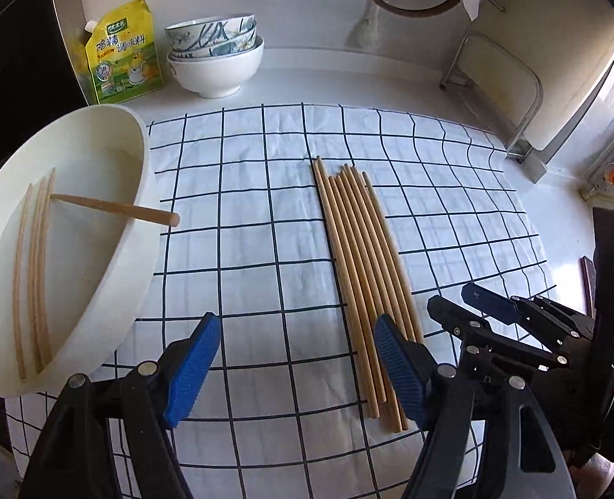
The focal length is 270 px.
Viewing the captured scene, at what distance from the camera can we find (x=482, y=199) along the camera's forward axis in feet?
0.918

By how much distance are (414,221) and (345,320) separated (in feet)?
0.410

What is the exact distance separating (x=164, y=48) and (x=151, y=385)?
0.464m

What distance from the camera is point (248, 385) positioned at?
165mm

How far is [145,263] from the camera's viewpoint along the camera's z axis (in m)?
0.158

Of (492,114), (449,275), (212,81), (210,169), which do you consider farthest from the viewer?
(492,114)

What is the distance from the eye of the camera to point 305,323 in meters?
0.191

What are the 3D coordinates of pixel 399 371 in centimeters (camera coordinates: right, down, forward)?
(3.4, 4.4, 8.4)

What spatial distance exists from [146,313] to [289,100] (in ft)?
1.045

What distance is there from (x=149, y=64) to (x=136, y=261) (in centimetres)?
36.2

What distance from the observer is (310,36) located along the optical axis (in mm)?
336

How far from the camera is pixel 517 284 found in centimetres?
22.9

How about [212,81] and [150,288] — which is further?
[212,81]

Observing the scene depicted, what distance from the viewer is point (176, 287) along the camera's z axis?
191 millimetres

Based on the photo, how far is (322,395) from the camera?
6.60 inches

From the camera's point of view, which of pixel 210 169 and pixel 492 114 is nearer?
pixel 210 169

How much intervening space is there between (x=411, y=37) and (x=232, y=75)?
33.9cm

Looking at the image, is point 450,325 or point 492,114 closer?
point 450,325

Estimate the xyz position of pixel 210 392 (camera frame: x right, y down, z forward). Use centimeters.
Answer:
(-6.8, 10.2, 15.9)

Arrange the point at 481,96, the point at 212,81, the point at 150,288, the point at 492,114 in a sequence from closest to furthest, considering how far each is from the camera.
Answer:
the point at 150,288
the point at 212,81
the point at 492,114
the point at 481,96

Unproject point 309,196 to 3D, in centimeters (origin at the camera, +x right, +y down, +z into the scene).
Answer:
(0.3, -4.9, 24.5)

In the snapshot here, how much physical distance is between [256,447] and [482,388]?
15.2cm

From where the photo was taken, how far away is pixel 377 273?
0.213m
